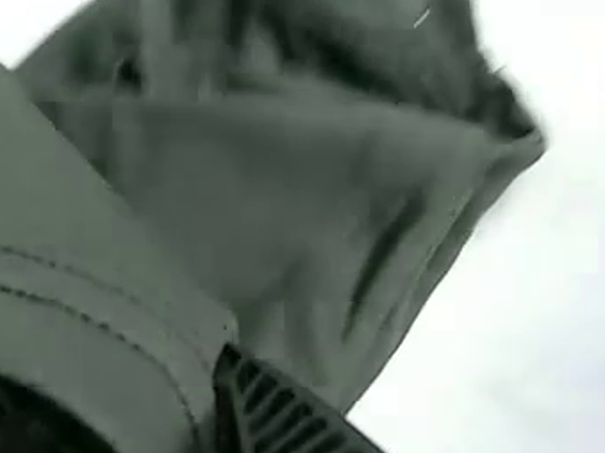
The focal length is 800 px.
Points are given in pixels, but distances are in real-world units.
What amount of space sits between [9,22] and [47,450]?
0.16 metres

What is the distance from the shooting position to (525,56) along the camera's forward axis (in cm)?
23.2

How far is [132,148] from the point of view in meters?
0.20

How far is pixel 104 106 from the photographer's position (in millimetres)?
197

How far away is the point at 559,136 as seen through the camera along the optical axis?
0.765 feet

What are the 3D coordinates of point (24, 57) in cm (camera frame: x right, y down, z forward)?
(-7.2, -4.4, 20.6)

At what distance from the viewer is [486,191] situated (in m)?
0.23

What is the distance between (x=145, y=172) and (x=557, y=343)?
4.94 inches

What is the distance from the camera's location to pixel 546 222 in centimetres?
23.4

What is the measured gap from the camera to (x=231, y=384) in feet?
0.38

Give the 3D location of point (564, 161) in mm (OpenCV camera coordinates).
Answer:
(73, -18, 234)

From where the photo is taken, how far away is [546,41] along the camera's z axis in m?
0.23

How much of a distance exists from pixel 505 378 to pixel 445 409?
1.9 cm

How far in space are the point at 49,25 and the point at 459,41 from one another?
0.374ft
